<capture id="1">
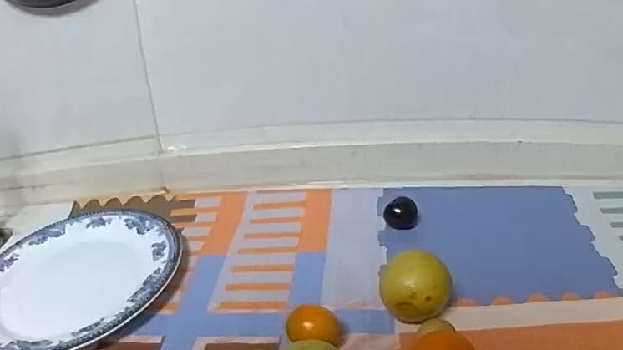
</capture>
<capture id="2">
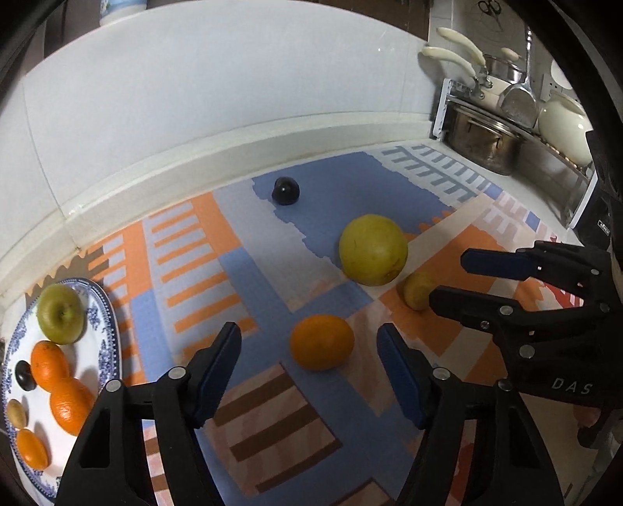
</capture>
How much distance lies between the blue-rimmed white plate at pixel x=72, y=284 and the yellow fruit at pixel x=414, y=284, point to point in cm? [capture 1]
30.1 cm
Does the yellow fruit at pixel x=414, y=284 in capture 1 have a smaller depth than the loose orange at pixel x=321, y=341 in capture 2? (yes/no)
no
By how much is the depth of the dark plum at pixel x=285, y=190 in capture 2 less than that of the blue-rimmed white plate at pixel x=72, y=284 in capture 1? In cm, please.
18.1 cm
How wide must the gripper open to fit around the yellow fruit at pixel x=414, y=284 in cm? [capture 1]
5.0 cm
